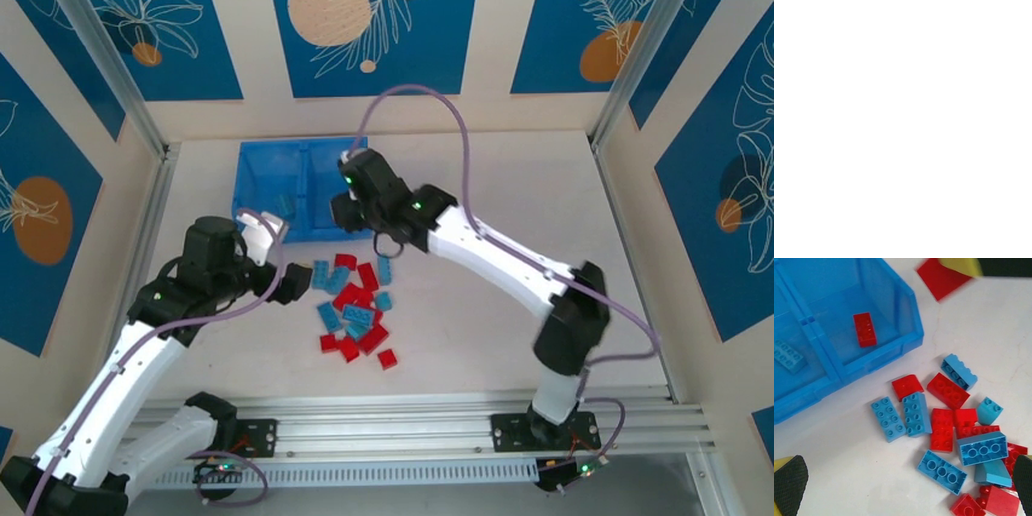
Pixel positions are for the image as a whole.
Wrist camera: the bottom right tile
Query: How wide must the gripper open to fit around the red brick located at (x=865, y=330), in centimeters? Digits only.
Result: 3
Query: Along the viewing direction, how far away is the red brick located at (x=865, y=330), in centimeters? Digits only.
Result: 38
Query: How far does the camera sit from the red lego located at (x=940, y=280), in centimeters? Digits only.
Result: 15
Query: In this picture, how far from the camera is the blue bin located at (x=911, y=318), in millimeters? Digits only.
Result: 347
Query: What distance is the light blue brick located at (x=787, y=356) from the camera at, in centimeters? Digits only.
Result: 36
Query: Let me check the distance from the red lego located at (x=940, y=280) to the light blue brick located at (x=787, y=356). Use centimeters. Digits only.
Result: 31
